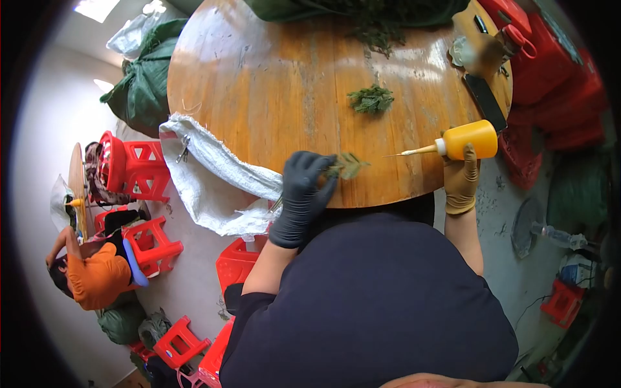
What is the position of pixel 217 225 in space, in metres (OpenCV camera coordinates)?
(-0.268, 0.089, 0.471)

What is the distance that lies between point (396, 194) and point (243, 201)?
575mm

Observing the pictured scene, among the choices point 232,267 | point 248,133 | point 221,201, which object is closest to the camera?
point 248,133

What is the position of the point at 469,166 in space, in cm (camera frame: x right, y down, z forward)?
(24.6, -4.2, 25.7)

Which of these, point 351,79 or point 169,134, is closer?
point 351,79

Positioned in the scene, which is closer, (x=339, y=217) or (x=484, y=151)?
(x=484, y=151)

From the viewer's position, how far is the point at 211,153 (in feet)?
1.381

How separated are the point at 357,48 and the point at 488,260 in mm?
1742

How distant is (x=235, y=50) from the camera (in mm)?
404

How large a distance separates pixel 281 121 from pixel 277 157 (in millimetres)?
79

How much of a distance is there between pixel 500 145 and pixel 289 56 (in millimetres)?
1332

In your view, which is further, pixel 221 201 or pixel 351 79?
pixel 221 201

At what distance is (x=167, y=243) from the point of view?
1.209 m

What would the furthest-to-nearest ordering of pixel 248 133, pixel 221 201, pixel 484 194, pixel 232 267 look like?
pixel 484 194 > pixel 232 267 > pixel 221 201 > pixel 248 133

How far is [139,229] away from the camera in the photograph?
117.7 cm

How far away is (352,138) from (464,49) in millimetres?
412

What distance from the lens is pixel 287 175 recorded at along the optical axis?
324mm

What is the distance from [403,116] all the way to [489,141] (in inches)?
7.34

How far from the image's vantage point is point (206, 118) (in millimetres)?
425

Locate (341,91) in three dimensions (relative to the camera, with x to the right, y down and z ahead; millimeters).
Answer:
(46, -209, 375)

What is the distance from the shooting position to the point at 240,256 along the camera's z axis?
28.67 inches

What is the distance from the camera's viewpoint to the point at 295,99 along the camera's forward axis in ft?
1.280

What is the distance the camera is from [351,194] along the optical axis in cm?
38.4
